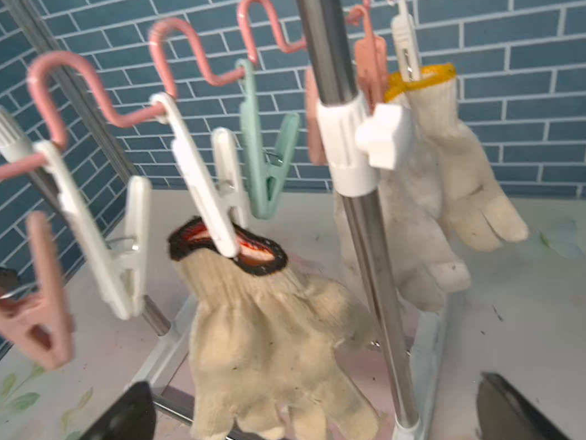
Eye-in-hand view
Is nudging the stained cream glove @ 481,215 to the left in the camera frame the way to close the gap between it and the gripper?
yes
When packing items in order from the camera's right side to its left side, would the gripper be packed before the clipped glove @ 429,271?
no
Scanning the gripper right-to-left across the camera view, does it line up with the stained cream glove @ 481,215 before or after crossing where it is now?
before
